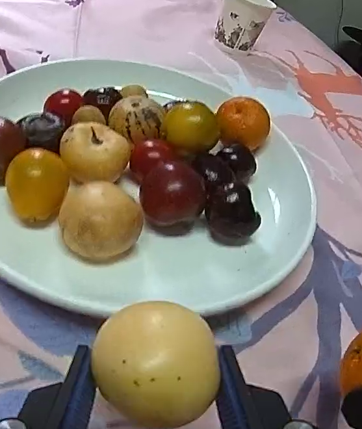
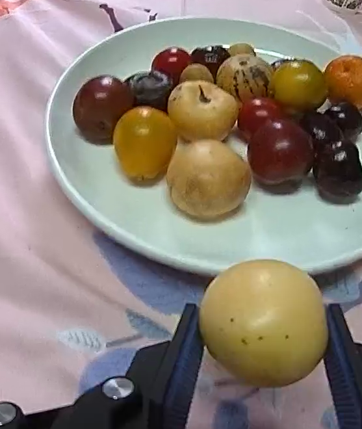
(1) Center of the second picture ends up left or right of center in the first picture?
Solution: left
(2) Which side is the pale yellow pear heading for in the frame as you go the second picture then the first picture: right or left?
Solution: left
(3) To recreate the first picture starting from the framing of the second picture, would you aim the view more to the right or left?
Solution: right
